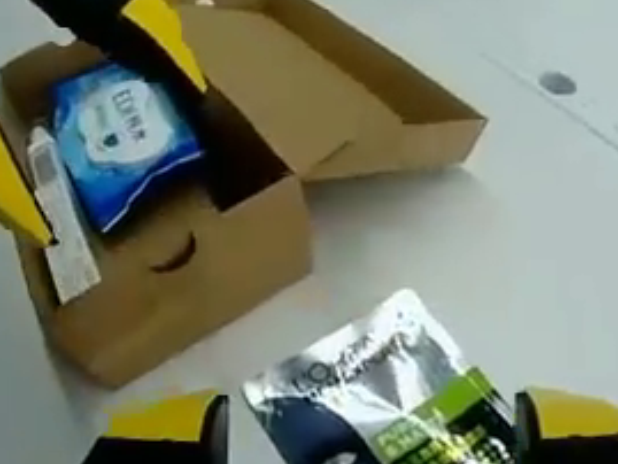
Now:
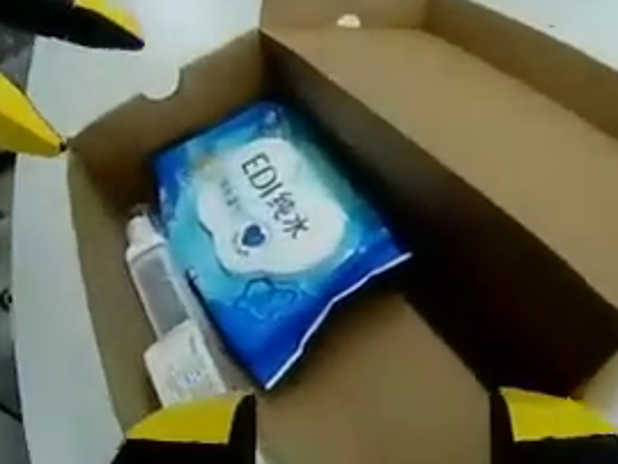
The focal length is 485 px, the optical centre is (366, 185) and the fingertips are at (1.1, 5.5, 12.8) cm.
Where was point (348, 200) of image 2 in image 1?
[174, 120]
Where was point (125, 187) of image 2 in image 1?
[32, 105]
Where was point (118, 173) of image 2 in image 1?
[28, 95]
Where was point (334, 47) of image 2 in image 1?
[188, 18]
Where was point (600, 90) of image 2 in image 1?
[346, 44]
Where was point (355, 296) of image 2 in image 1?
[166, 177]
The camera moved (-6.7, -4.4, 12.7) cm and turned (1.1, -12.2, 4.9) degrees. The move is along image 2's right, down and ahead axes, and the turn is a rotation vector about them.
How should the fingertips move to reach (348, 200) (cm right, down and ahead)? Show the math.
In image 1: (174, 120)
Lens distortion: too large to triangulate
Estimated depth ~ 26.7 cm
Right of the camera = (x - centre x) * depth / focal length = (348 - 366) * 26.7 / 485 = -1.0 cm
Down from the camera = (y - centre y) * depth / focal length = (200 - 185) * 26.7 / 485 = 0.8 cm
Offset = (right, down, depth) - fingertips = (-1.0, 0.8, 26.7) - (1.1, 5.5, 12.8) = (-2.1, -4.7, 13.9) cm
Is that point where the fingertips would close? no
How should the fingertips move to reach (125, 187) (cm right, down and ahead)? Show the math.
In image 1: (32, 105)
Lens distortion: too large to triangulate
Estimated depth ~ 30.3 cm
Right of the camera ~ -16.5 cm
Down from the camera ~ 0.1 cm
Offset = (right, down, depth) - fingertips = (-16.5, 0.1, 30.3) - (1.1, 5.5, 12.8) = (-17.6, -5.4, 17.5) cm
Is that point where the fingertips would close? no
